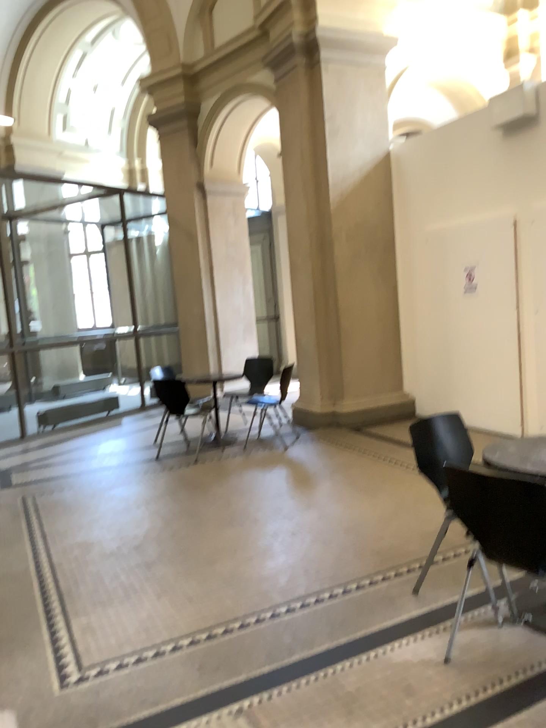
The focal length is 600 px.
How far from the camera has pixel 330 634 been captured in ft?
8.66

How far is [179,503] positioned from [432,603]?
2.27 meters

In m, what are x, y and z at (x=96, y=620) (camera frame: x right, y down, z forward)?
(-0.85, 1.24, 2.91)

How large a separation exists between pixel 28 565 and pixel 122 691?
152 cm

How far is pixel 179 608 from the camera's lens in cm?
297

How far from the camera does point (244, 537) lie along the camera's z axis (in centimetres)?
380

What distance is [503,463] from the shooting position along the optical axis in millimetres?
2564

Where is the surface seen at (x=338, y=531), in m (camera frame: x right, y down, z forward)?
(0.40, 1.06, 3.76)

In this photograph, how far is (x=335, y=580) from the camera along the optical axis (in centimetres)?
313

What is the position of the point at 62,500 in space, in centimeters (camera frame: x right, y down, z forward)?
(-168, 110, 480)

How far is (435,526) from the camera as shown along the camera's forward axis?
3764 mm

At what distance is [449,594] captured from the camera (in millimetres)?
2859

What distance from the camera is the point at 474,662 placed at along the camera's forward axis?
235cm

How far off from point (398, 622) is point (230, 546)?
131cm

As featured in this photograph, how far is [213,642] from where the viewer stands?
105 inches
